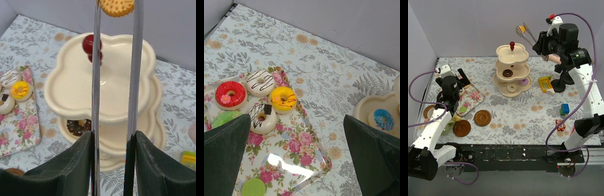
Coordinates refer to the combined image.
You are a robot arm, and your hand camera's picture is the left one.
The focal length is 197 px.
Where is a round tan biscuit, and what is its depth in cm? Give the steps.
Pixel: (116, 0)
Edge pixels: (99, 2), (134, 2)
Apparent span = 134 − 99 = 35 px
Physical span ≈ 3.6 cm
Distance from the camera = focal length × physical span / apparent span = 197 × 3.6 / 35 = 20.3 cm
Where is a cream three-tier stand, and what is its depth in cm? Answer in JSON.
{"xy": [106, 88], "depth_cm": 32.6}
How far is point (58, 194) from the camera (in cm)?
5.9
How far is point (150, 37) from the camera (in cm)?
55.5
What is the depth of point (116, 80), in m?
0.331
